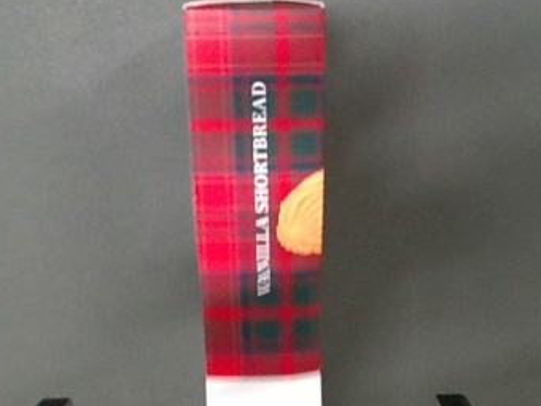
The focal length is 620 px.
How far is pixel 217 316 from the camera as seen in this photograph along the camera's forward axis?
20.1 centimetres

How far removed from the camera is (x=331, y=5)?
26.8 cm

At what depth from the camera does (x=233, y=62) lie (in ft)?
0.578

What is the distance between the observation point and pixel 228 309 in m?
0.200

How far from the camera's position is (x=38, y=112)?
0.280m

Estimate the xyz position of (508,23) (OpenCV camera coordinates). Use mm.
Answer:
(107, -81, 272)

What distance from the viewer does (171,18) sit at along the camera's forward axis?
10.59 inches

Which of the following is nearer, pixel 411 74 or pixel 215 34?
pixel 215 34

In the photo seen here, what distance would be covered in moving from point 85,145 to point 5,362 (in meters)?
0.122

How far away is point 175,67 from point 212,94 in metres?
0.104

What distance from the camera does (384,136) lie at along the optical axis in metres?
0.286

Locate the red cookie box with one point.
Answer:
(266,292)

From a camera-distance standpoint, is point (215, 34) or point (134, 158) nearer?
point (215, 34)

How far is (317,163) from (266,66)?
3.3cm

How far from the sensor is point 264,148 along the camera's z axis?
18.5 centimetres

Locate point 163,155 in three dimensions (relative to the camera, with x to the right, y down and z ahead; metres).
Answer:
(-0.049, -0.022, 0.287)

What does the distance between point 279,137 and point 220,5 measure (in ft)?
0.134

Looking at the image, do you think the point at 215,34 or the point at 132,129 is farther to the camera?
the point at 132,129
